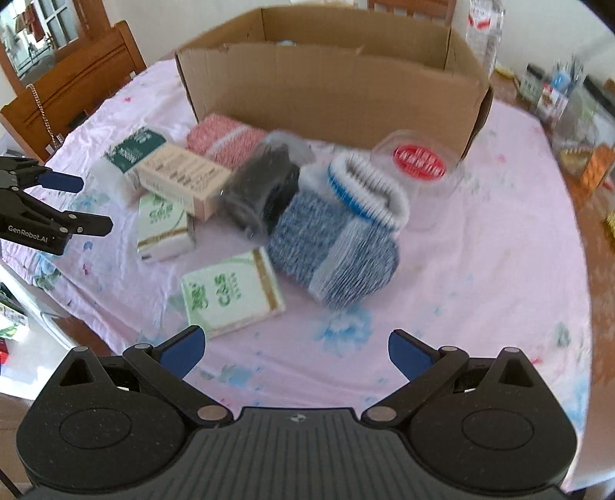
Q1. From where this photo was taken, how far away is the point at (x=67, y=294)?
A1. 20.2 centimeters or so.

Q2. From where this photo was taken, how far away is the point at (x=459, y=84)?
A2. 16.0 centimeters or so.

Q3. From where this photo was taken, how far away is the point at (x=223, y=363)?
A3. 17.4 centimeters or so.

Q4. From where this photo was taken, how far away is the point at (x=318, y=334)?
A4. 18.1 centimeters or so.

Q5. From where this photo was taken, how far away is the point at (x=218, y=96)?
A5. 24.6 centimeters or so.

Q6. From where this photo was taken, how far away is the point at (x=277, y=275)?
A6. 20.2 centimeters or so.

